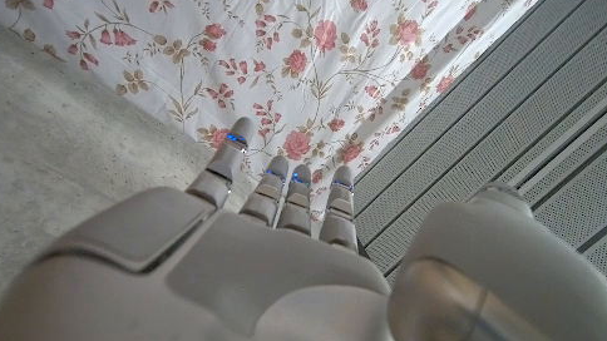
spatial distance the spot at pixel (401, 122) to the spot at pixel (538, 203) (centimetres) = 81.0
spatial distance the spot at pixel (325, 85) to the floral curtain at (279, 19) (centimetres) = 18.9
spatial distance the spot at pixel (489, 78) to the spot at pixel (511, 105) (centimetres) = 24.7
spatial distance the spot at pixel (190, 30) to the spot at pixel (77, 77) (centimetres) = 33.8
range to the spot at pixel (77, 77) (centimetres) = 69.4
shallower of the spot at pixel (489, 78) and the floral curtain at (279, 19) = floral curtain at (279, 19)
